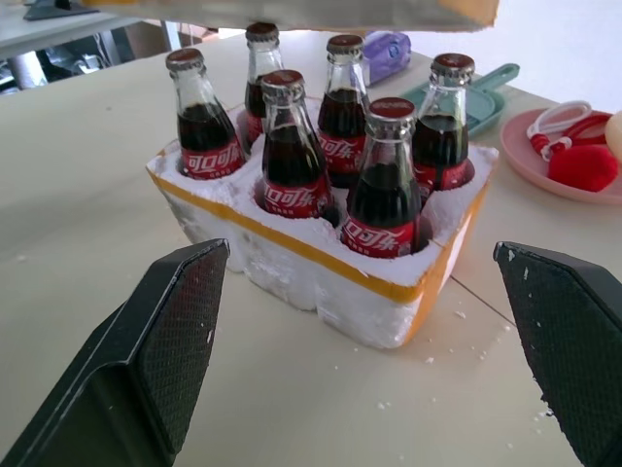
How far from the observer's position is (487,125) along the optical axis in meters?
0.534

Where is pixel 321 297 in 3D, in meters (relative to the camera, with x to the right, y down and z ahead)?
(0.011, 0.048, 0.285)

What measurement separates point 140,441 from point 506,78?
2.221ft

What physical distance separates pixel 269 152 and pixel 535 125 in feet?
1.370

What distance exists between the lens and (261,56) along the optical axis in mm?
328

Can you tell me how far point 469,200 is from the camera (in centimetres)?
26.6

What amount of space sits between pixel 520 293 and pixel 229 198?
22.4 centimetres

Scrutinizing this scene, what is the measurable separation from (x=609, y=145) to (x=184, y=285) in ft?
1.669

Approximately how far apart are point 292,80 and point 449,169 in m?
0.129

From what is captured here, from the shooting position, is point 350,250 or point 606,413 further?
point 350,250

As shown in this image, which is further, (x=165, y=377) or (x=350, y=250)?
(x=350, y=250)

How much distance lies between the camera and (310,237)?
0.251 metres

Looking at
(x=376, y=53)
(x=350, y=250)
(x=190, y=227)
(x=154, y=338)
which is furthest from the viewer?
(x=376, y=53)

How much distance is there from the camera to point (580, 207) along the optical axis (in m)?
0.432

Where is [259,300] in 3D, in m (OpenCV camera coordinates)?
(-0.043, 0.061, 0.347)

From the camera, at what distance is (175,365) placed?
0.225ft

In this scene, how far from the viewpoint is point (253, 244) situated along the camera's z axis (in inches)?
11.51

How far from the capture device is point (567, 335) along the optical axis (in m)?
0.073

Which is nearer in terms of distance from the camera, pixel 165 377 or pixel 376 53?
pixel 165 377

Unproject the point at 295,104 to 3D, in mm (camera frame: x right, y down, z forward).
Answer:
(-7, -81, 241)

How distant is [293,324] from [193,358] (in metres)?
0.258

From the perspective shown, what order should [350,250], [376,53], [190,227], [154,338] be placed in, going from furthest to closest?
[376,53] → [190,227] → [350,250] → [154,338]

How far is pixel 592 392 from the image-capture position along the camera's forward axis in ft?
0.218
